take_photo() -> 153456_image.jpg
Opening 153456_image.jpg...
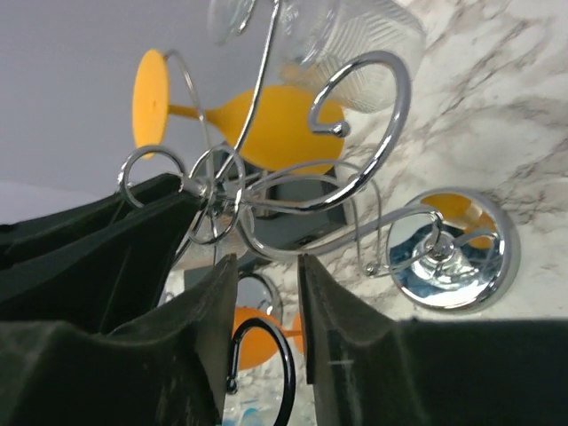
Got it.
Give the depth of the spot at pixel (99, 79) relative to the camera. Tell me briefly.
The spot at pixel (99, 79) sits about 63.0 cm away.
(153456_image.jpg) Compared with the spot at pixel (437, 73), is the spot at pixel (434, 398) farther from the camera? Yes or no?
no
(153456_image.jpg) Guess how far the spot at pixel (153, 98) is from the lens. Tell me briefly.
The spot at pixel (153, 98) sits about 26.5 cm away.
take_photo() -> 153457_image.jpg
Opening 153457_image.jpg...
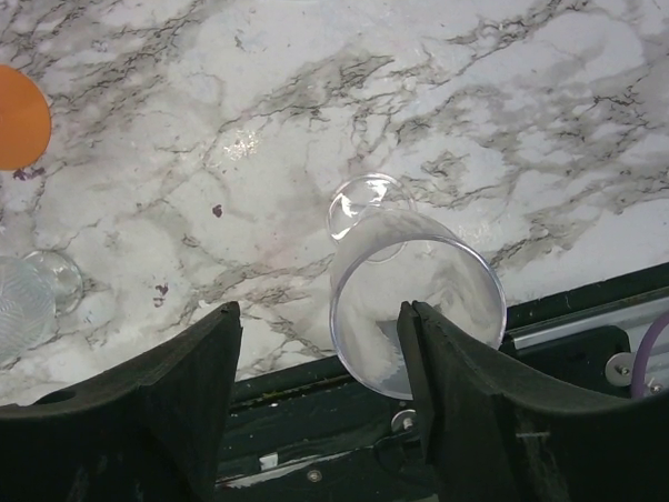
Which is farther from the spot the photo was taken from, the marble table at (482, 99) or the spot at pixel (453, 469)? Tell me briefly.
The marble table at (482, 99) is the more distant one.
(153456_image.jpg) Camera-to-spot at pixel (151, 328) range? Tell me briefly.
Around 7.4 cm.
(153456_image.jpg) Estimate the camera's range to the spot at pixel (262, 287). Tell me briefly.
Maybe 62.6 cm.
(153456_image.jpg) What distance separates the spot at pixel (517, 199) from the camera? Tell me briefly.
The spot at pixel (517, 199) sits about 36.2 cm away.
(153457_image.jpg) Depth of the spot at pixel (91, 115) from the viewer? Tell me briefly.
Roughly 32.4 cm.
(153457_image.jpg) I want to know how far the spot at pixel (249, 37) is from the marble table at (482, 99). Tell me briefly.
Somewhere around 17.4 cm.
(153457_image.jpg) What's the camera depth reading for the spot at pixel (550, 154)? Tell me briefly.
About 32.5 cm from the camera.
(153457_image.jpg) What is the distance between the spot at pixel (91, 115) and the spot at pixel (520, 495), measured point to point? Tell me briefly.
Close to 36.0 cm.
